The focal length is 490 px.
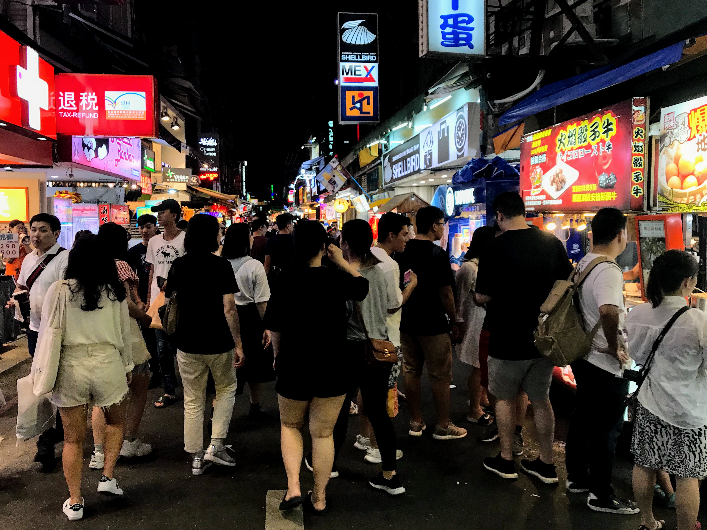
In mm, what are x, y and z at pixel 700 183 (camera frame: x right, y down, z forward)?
(2962, -692, 4168)

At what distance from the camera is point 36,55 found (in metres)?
8.17

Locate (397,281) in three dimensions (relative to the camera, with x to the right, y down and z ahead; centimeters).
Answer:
(36, 14, 398)

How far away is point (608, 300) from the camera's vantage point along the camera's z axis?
3.28m

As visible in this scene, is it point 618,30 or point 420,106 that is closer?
point 618,30

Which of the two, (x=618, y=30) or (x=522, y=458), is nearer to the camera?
(x=522, y=458)

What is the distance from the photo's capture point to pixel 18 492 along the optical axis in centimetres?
385

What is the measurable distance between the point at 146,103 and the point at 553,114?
825 centimetres

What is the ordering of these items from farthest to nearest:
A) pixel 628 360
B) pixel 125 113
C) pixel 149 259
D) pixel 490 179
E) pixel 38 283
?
pixel 125 113 → pixel 490 179 → pixel 149 259 → pixel 38 283 → pixel 628 360

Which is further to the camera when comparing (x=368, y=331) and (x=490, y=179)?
(x=490, y=179)

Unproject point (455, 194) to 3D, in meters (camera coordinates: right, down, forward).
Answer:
(1.87, -1.29, 8.92)

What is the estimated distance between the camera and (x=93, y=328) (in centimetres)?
338

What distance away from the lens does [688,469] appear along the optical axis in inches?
114

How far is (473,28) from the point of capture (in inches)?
356

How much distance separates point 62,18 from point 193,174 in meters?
19.4

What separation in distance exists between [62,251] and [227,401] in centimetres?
200

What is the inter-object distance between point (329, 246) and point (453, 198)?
6.22 m

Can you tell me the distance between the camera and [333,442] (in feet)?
11.3

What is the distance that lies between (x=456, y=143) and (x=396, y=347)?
23.8ft

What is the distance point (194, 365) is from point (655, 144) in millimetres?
5066

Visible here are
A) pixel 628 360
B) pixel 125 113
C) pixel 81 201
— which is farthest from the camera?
pixel 81 201

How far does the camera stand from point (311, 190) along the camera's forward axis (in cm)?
3915

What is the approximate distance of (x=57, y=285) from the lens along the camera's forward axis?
328cm
